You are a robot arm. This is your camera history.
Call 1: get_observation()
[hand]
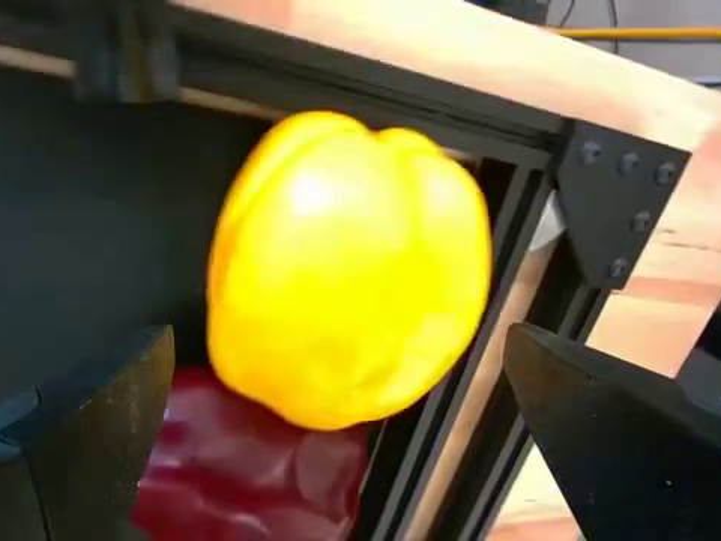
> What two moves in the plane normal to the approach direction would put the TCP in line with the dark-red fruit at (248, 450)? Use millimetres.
Left 30 mm / down 58 mm.
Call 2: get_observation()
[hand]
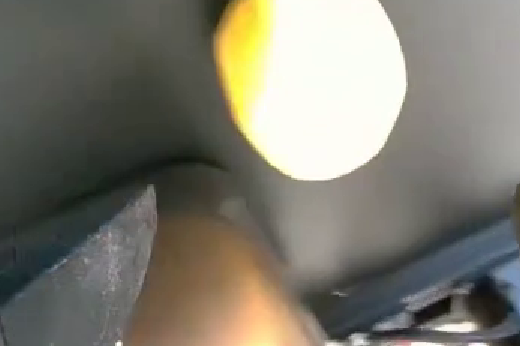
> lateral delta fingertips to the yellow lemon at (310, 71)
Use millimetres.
Left 8 mm.
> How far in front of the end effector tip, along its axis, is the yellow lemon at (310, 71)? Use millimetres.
35 mm.
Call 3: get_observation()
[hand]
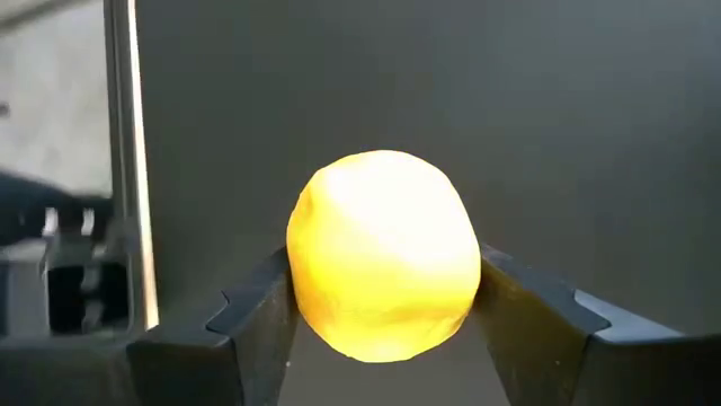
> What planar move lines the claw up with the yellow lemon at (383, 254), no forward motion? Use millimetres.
Left 5 mm / up 18 mm.
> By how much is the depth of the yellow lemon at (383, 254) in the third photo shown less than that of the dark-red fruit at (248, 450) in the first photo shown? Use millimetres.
85 mm.
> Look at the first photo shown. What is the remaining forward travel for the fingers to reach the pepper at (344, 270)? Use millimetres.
40 mm.
